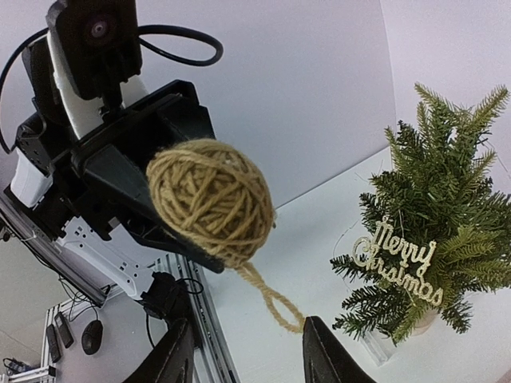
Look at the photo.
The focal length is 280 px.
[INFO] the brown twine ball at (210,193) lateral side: left
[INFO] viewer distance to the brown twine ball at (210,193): 4 inches
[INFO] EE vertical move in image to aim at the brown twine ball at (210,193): up
